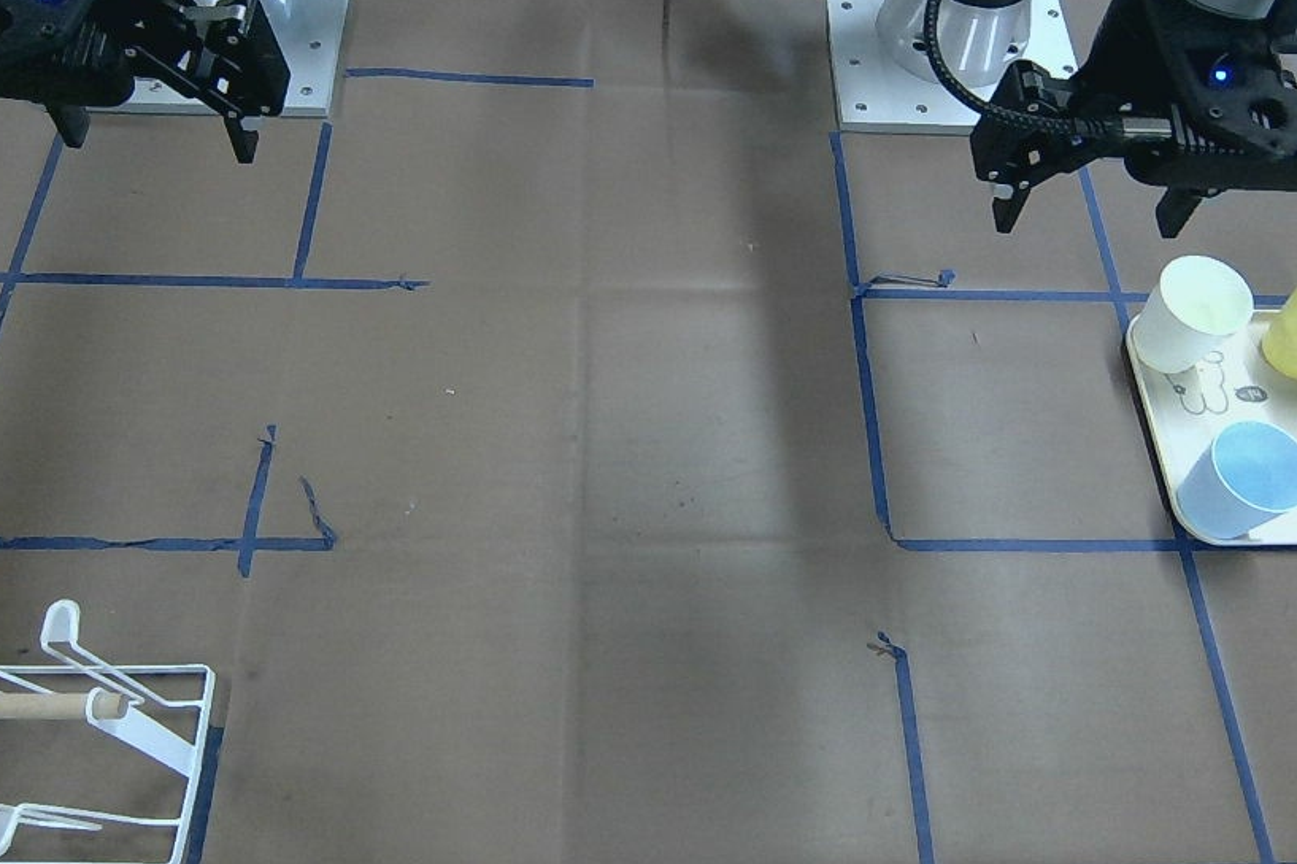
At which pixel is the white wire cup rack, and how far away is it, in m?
(54, 794), 0.747 m
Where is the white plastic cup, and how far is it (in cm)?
(1194, 304), 94.3 cm
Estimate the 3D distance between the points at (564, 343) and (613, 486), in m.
0.14
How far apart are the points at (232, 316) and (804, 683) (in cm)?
56.0
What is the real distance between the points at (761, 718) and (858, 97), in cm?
60.6
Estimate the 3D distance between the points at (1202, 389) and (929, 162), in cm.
32.1
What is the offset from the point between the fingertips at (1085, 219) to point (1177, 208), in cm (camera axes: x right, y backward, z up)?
4.4, 1.5, 0.4
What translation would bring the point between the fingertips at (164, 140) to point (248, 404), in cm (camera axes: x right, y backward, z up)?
-6.2, -28.6, -15.3
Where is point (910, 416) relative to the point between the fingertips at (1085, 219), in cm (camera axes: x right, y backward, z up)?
-2.9, -31.0, -12.0
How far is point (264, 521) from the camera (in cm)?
85.2
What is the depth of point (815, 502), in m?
0.87
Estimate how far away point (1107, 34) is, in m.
0.51
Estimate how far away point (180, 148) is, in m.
1.03
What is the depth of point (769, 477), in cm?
89.0
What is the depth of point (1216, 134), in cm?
43.6
